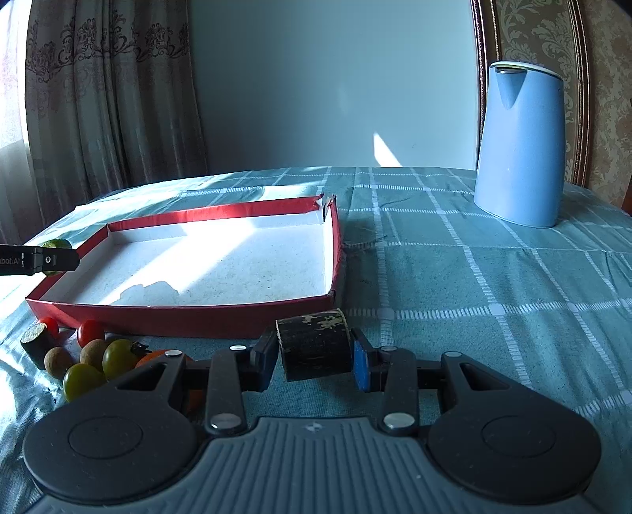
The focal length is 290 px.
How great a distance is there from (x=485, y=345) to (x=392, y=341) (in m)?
0.066

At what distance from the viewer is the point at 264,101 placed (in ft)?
3.578

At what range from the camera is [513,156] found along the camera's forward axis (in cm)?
31.1

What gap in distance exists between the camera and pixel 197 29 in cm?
99.5

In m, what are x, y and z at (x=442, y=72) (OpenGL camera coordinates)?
(0.435, 0.644, -0.772)

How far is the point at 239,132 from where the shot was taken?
1204 millimetres

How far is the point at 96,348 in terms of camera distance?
0.520 feet

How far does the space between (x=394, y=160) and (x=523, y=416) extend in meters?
1.077

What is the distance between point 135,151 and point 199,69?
528 millimetres

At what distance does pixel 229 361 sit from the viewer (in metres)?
0.085

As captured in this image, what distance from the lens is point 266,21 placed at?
2.959 ft

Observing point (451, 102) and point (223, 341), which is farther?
point (451, 102)

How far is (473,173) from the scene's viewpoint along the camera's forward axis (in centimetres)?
56.9

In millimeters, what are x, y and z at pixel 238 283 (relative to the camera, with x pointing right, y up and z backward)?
(-67, -18, -258)

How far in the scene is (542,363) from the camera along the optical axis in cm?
14.4

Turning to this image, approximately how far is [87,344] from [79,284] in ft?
0.541

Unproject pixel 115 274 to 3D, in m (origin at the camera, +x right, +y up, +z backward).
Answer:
(-0.229, -0.013, -0.285)

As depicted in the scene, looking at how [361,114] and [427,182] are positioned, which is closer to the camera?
[427,182]

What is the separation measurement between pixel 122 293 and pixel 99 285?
49 mm

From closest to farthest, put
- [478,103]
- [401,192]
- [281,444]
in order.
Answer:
[281,444] < [401,192] < [478,103]

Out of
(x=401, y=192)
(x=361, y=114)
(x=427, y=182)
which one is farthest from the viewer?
(x=361, y=114)

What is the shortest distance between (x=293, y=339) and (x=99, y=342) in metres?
0.152
